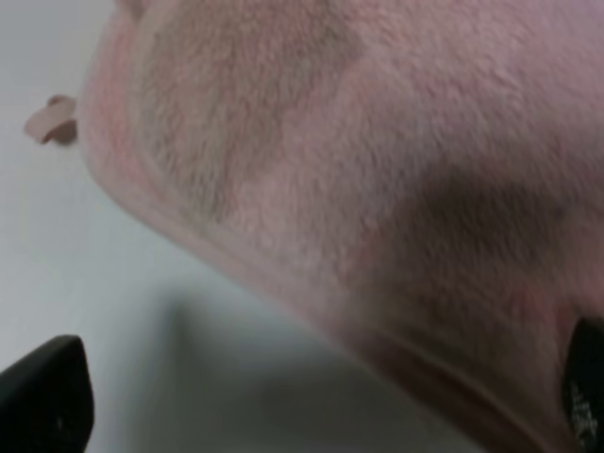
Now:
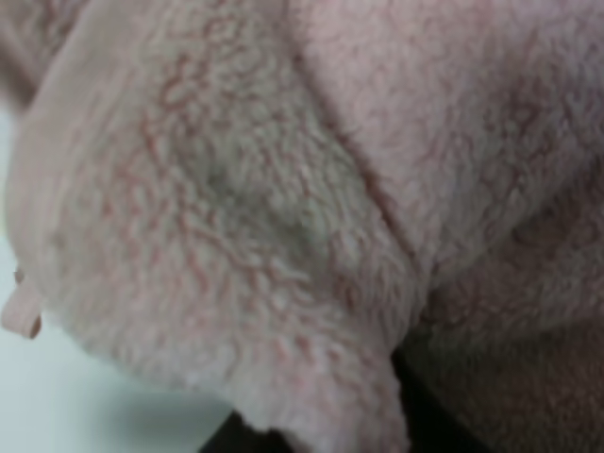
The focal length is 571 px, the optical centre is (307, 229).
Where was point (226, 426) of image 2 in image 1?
on the gripper
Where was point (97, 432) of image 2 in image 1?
out of view
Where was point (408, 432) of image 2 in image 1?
on the gripper
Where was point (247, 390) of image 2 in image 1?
moved
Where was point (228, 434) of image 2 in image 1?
on the gripper
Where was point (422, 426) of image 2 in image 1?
on the gripper
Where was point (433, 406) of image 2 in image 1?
on the gripper
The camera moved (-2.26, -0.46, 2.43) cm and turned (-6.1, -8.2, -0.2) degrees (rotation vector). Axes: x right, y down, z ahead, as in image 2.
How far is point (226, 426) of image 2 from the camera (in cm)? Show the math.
Same point in image 1: it moves with the camera, so can't triangulate
Depth by eye ≈ 8.7 cm
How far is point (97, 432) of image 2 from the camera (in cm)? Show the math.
Same point in image 1: out of view, so can't triangulate
Depth by eye ≈ 13.9 cm
